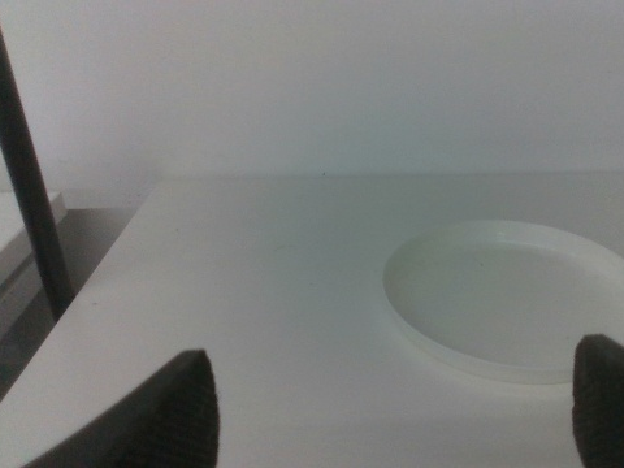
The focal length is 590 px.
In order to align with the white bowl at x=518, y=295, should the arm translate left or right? right
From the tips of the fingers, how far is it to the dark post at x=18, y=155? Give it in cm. 37.8
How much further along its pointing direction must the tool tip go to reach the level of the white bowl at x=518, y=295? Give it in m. 0.275
